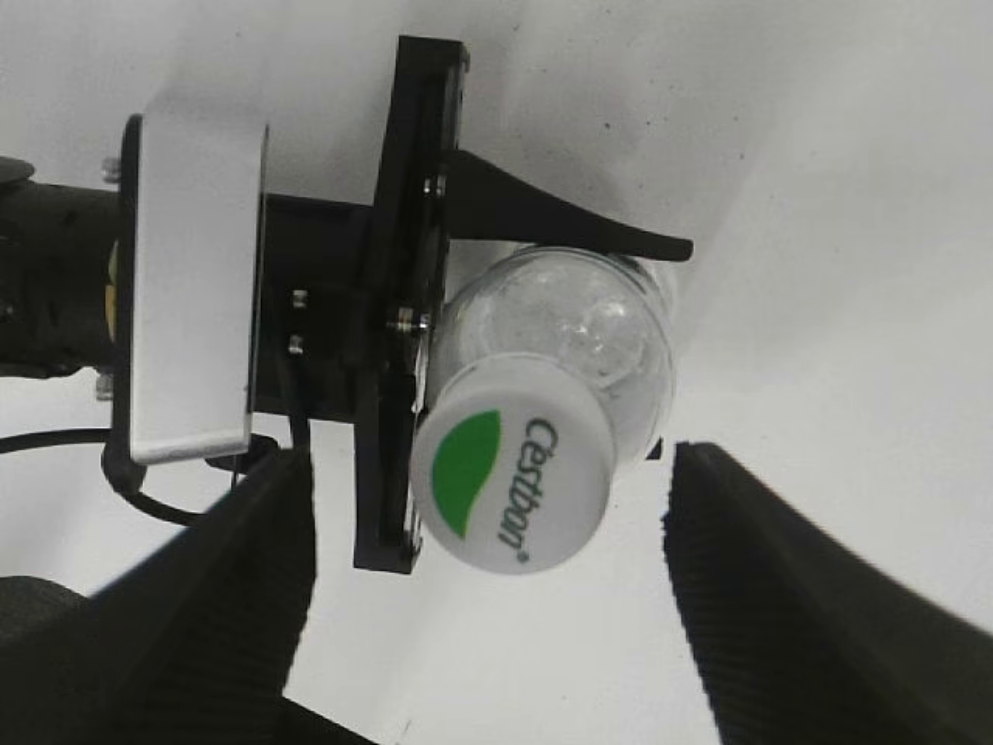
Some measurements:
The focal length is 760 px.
how far should the hand go to the side and up or down to be in front of the cap at (x=512, y=467)
[centimetres] No need to be exact.
Answer: right by 0 cm, then up by 1 cm
